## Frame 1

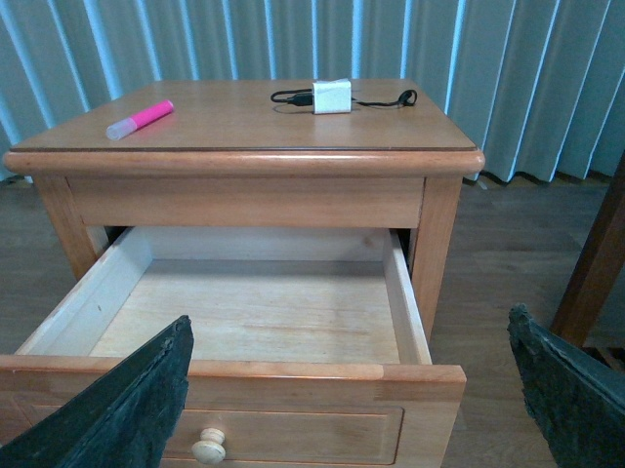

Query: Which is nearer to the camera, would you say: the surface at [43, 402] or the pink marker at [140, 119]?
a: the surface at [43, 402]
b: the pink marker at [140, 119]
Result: a
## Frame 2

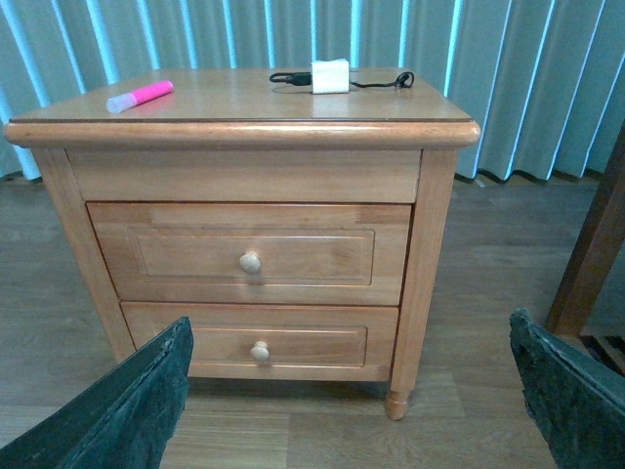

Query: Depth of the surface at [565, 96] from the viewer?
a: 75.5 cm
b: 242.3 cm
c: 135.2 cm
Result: c
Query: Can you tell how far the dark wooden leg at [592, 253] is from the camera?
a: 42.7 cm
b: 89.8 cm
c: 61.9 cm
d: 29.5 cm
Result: c
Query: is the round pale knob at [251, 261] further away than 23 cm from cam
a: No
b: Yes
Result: b
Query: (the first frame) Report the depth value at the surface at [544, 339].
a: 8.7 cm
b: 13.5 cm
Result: a
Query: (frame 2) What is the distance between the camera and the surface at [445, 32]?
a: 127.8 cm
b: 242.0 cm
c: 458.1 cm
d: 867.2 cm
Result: a
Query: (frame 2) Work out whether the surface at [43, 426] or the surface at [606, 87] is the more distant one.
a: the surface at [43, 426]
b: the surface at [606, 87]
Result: b
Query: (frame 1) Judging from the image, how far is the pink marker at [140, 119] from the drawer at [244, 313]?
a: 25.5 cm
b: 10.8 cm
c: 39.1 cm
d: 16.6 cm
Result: a
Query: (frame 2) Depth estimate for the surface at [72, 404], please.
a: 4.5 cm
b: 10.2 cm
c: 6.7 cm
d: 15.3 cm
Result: c
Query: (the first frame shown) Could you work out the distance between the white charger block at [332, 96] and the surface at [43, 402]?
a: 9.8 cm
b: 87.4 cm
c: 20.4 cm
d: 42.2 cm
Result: d
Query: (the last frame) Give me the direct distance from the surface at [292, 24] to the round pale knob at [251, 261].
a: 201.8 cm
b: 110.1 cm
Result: b
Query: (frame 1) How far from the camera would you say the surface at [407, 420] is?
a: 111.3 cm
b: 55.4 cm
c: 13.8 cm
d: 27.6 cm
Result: d
